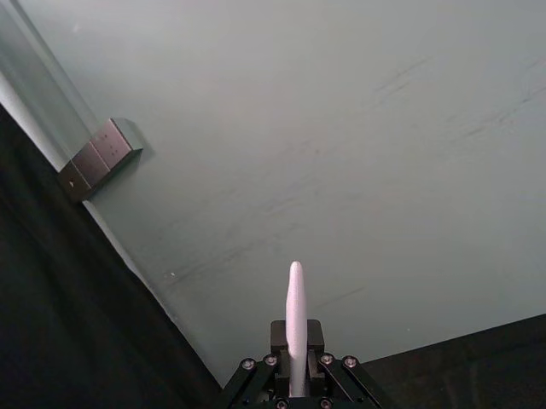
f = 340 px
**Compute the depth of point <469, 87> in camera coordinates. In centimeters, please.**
about 54.6 cm

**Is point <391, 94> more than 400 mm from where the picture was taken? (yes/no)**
yes

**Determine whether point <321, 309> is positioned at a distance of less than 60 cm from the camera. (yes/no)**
no

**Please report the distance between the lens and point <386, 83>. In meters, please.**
about 0.585 m

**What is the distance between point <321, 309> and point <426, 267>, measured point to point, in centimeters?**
about 24.7 cm

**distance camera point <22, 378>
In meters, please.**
about 0.732 m

